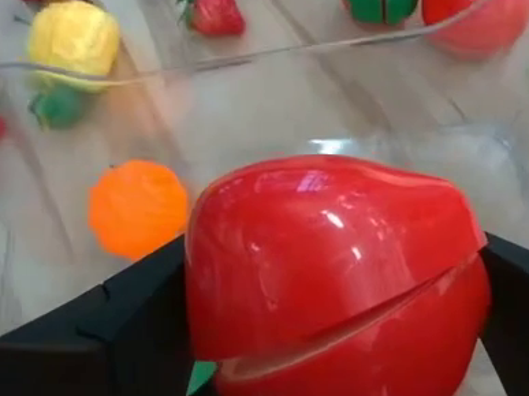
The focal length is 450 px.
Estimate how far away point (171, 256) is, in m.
0.085
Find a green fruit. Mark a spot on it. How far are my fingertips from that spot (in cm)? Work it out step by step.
Where the fingertips would meet: at (347, 246), depth ≈ 10.9 cm
Green fruit: at (62, 103), depth ≈ 27.2 cm
Forward = object depth − fingertip depth = 27.2 − 10.9 = 16.3 cm
Right of the fingertips ≈ -15.9 cm
Down from the fingertips ≈ -6.0 cm
Straight-line distance = √(forward² + right² + down²) = √(16.3² + (-15.9)² + (-6.0)²) = 23.5 cm
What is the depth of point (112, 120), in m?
0.283
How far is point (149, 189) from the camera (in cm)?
22.4
